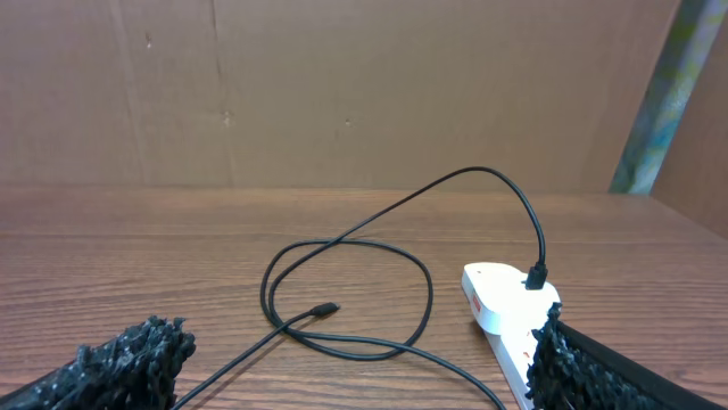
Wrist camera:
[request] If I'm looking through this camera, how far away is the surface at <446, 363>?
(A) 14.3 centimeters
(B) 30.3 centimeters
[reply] (B)
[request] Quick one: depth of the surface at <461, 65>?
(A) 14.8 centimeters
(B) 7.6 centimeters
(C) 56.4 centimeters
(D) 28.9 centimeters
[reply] (C)
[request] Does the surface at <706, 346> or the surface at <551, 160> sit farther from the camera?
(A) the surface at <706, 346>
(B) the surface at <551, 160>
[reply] (B)
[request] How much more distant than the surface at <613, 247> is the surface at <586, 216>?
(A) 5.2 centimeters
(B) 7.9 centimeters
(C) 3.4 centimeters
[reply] (B)
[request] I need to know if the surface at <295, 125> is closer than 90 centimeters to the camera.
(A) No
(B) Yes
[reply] (B)
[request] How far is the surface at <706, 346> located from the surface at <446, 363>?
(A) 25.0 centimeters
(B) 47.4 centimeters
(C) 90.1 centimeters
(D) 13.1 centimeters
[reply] (A)
